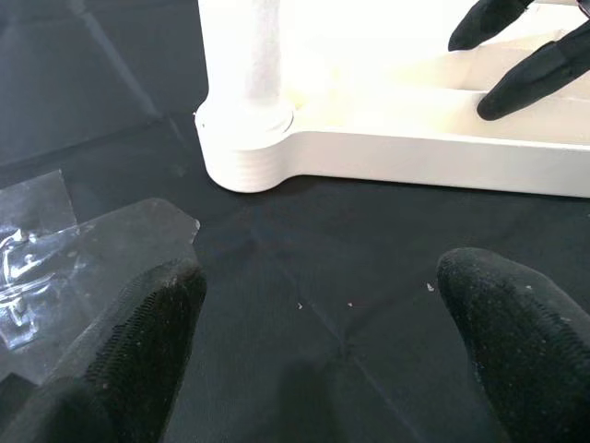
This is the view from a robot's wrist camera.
Question: Estimate the distance between the camera and the socket located at (243, 148). Measure in inches.
Answer: The depth is 8.3 inches.

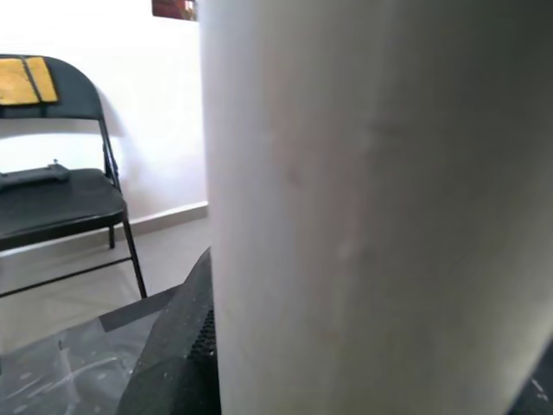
Question: Estimate the distance between the camera and point (395, 239). Measure in inches.
Answer: The depth is 2.0 inches.

